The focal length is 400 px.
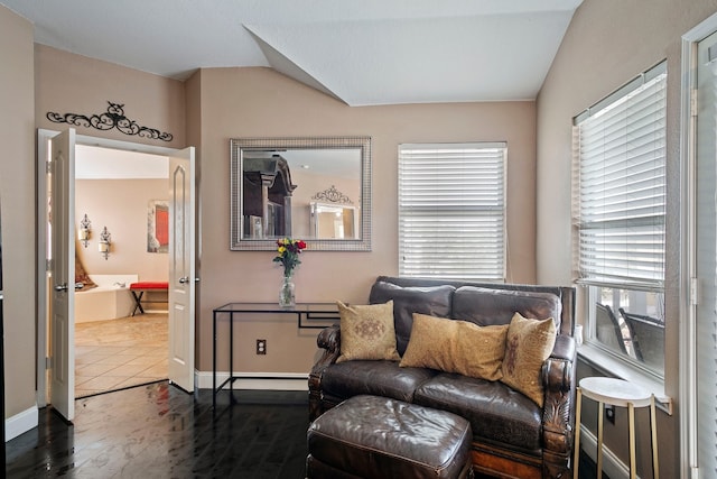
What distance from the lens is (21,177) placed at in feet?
9.05

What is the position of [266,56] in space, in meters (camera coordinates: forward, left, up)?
(3.28, 0.76, 1.51)

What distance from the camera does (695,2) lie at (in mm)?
1583

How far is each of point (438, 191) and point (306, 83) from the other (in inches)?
58.2

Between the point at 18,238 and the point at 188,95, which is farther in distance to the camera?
the point at 188,95

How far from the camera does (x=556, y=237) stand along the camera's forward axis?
2.93 m

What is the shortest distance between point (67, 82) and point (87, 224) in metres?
5.09

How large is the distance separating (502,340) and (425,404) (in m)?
0.60

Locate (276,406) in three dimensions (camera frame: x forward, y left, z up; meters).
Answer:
(3.14, 0.65, -1.32)

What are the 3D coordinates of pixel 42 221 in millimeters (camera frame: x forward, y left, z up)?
(2994, 2392, 135)

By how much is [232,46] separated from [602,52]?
258 centimetres

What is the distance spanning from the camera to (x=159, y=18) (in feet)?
8.94

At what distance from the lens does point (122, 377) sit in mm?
3787

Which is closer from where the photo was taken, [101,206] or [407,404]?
[407,404]

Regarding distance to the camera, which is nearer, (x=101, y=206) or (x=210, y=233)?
(x=210, y=233)

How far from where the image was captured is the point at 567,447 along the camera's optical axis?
6.08 ft

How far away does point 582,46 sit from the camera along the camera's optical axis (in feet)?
8.30

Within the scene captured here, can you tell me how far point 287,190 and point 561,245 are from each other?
2.25 metres

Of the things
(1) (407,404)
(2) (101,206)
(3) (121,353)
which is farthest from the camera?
(2) (101,206)

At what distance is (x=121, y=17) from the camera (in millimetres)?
2713

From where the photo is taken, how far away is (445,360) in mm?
2467

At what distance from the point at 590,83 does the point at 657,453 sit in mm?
2023

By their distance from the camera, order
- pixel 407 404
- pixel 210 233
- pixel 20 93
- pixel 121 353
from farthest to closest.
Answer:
pixel 121 353 → pixel 210 233 → pixel 20 93 → pixel 407 404
